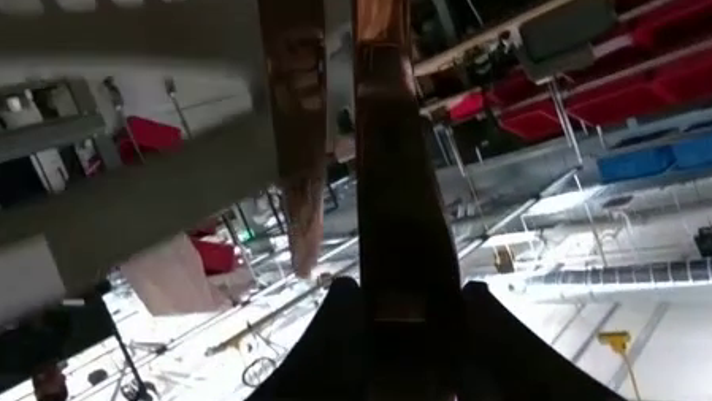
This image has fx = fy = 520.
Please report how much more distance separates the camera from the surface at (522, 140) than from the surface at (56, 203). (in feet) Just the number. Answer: 13.0
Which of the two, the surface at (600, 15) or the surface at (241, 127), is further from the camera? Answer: surface at (600, 15)
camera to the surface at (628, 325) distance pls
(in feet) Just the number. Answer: 10.9
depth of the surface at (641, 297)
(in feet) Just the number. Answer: 11.1
